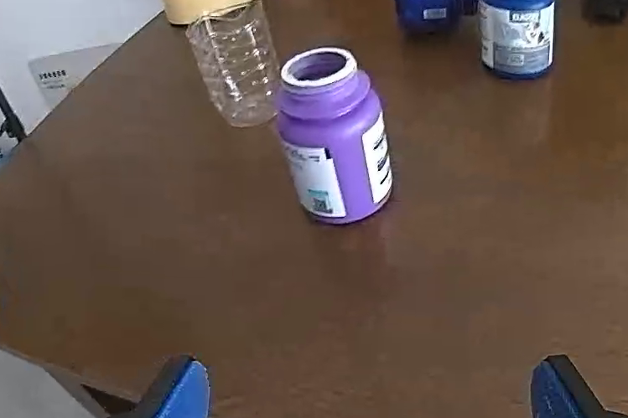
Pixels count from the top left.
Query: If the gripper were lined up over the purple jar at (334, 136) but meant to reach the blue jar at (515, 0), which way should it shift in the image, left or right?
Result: Right
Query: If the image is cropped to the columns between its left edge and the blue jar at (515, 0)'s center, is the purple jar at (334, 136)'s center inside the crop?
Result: Yes
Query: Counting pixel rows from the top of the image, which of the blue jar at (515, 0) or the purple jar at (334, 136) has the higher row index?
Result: The purple jar
